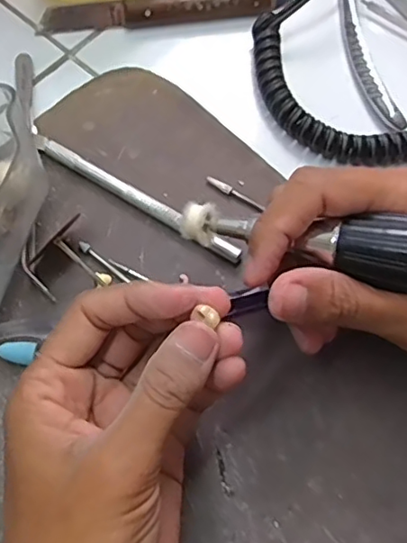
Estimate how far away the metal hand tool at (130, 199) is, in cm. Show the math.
Opposite edges: (35, 140), (241, 259)
Real size across the line of sight ≈ 12.1 cm
Size in the image = √((241 − 35)² + (259 − 140)²) = 238 px
Focal length ≈ 570 px
Distance from the camera = focal length × real size ÷ size in the image = 570 × 12.1 ÷ 238 = 29.0 cm
